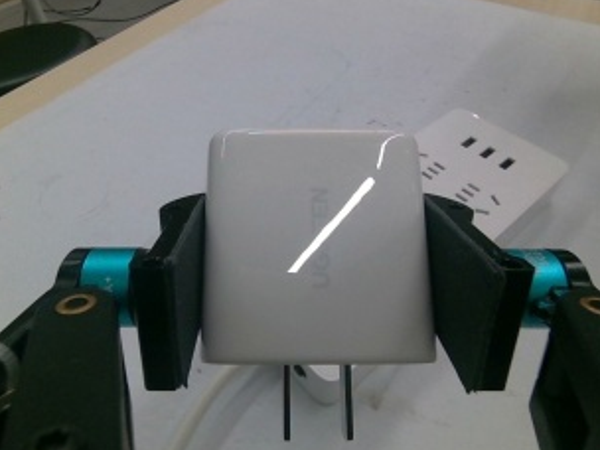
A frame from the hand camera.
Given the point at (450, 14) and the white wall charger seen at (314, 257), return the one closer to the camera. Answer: white wall charger seen at (314, 257)
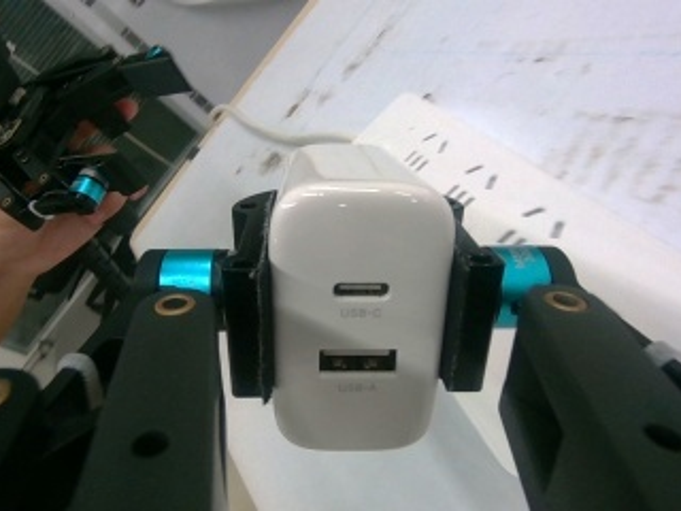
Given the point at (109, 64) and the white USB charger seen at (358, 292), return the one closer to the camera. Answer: white USB charger seen at (358, 292)
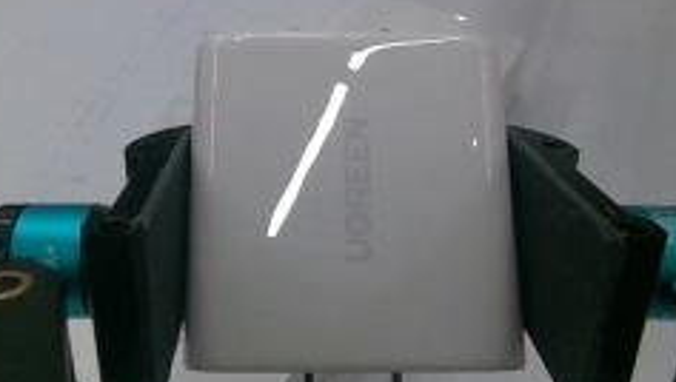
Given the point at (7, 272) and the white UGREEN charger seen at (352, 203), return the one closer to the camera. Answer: point at (7, 272)
